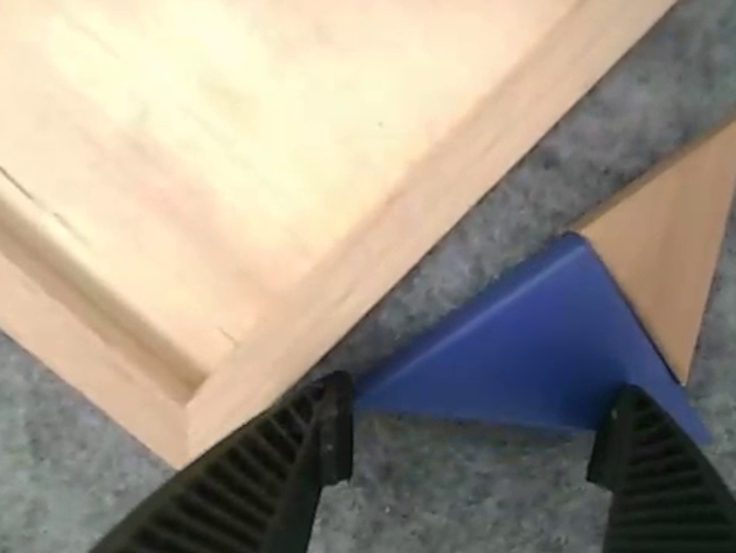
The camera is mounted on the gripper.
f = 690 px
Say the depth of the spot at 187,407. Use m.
0.11 metres.

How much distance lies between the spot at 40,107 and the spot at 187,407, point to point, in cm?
5 centimetres.

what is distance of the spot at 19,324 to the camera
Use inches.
4 inches.

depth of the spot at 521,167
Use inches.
5 inches.

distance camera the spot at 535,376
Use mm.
115 millimetres.

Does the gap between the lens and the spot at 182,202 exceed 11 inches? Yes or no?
No.

